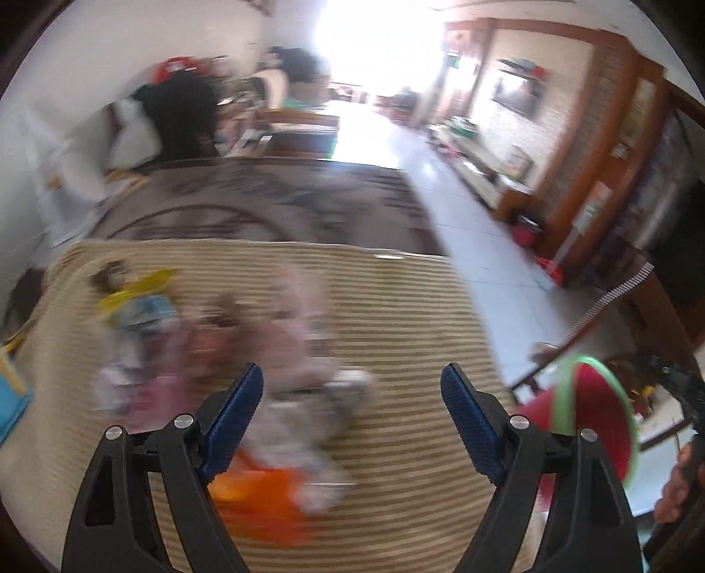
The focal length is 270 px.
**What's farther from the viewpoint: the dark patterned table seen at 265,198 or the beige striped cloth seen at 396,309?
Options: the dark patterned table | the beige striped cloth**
the dark patterned table

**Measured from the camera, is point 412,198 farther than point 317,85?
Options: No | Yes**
No

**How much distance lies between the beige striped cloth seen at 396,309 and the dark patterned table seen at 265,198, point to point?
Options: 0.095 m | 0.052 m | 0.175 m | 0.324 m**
0.324 m

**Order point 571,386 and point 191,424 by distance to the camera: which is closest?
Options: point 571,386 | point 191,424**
point 191,424

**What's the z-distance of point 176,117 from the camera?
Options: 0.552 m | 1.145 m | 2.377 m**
0.552 m

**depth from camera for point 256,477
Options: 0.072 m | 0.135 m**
0.135 m

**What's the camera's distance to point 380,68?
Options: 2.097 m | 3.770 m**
3.770 m

